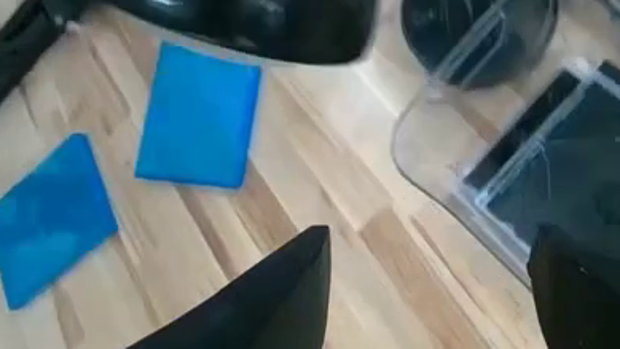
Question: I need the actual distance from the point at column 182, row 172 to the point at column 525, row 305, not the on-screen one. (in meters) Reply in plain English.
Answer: Going straight from the point at column 182, row 172 to the point at column 525, row 305 covers 0.355 meters.

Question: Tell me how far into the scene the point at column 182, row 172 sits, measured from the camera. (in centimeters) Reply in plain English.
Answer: In camera coordinates, the point at column 182, row 172 has a depth of 55.1 centimeters.

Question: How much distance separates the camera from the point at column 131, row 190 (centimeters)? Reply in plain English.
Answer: The distance from the camera to the point at column 131, row 190 is 59.3 centimeters.

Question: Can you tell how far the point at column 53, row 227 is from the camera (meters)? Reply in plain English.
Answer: The point at column 53, row 227 has a depth from the camera of 0.645 meters.

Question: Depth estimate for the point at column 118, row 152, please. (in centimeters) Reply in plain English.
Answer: Measured from the camera, the point at column 118, row 152 is 61.3 centimeters away.

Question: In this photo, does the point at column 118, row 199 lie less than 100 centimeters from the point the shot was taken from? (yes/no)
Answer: yes

